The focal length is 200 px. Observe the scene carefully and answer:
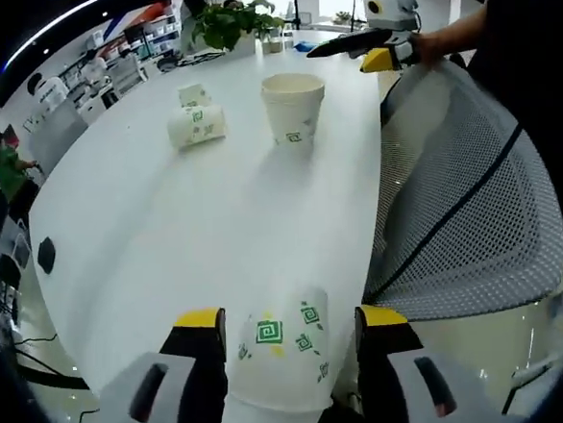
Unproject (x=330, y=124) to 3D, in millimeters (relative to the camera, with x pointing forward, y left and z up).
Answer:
(313, -80, 146)

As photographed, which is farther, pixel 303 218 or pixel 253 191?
pixel 253 191

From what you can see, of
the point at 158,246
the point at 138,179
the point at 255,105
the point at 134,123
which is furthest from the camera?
the point at 134,123

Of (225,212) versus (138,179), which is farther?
(138,179)

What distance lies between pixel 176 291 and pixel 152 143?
1.031ft

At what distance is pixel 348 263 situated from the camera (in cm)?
18.5

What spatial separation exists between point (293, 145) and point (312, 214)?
95 mm

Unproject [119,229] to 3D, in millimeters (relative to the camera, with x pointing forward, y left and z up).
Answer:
(229, 239, -25)

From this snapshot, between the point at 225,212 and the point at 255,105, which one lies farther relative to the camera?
the point at 255,105

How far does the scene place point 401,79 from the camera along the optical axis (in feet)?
0.99

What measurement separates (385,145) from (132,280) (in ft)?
1.43

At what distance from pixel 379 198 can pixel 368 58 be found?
7.06 inches

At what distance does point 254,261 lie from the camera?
194 mm

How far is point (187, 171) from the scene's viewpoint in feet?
0.90

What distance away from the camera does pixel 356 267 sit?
7.15 inches

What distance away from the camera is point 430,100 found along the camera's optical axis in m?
0.24

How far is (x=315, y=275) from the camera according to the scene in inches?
7.15

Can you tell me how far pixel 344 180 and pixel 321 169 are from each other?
0.03 meters

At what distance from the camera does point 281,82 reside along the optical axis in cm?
21.9

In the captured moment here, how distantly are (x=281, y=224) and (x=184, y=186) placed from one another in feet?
0.49

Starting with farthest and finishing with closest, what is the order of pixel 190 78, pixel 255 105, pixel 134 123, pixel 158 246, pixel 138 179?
1. pixel 190 78
2. pixel 134 123
3. pixel 255 105
4. pixel 138 179
5. pixel 158 246

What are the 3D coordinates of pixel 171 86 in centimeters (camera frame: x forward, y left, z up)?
(57.7, 41.9, 47.2)

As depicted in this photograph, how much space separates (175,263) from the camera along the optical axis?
0.20 metres
